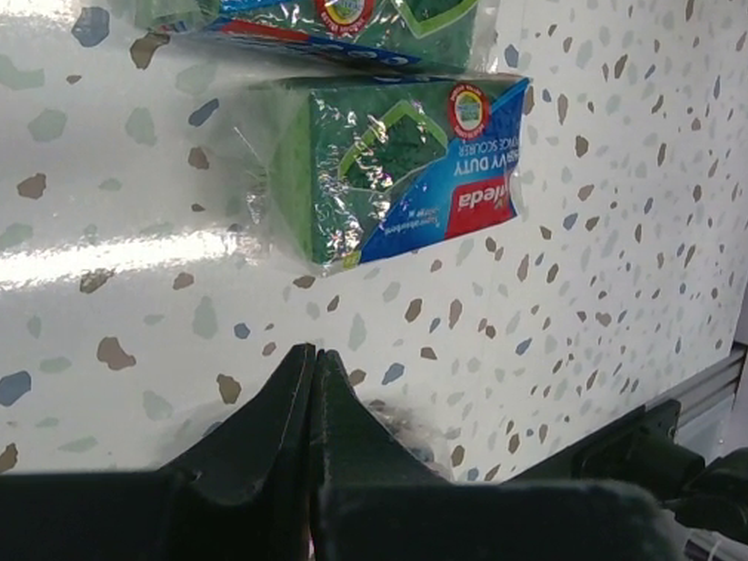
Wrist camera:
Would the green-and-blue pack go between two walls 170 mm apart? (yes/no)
yes

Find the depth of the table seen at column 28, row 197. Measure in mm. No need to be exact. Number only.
215

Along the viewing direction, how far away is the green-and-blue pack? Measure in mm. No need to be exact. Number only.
230

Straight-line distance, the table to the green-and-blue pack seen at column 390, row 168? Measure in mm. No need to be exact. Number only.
138

